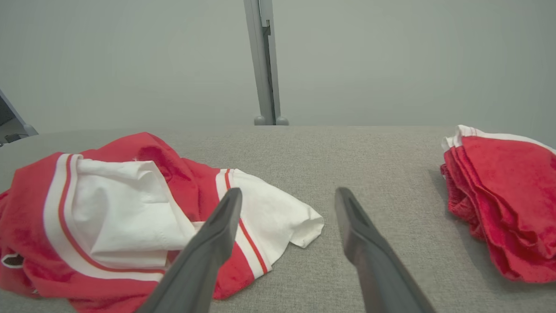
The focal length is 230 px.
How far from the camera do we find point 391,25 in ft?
1.84

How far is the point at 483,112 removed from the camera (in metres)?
0.63

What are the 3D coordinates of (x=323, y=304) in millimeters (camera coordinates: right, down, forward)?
(33, 109, 160)

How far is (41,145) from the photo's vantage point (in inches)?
17.38

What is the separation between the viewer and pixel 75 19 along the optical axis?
67.0 centimetres

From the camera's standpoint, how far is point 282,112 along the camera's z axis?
2.427ft

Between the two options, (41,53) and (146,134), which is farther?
(41,53)

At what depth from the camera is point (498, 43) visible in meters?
0.54

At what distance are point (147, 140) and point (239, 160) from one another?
12.2 cm

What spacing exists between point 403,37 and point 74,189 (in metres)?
0.69

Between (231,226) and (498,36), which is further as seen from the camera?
(498,36)

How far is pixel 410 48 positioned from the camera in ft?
1.90

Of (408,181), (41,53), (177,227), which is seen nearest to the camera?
(177,227)

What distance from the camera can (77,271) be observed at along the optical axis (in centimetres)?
15.6

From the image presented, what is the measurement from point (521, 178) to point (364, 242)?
234 millimetres

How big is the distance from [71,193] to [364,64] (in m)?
0.65

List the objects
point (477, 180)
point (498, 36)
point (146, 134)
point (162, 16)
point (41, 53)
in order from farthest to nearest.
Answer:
point (41, 53)
point (162, 16)
point (498, 36)
point (146, 134)
point (477, 180)

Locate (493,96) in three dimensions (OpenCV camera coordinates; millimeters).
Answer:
(584, -165, 602)

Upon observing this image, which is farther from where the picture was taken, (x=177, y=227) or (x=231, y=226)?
(x=177, y=227)

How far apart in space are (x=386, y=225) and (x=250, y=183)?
13.7 cm

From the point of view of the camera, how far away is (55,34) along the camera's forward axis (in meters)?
0.70

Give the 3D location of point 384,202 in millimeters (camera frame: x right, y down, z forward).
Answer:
(112, 49, 236)
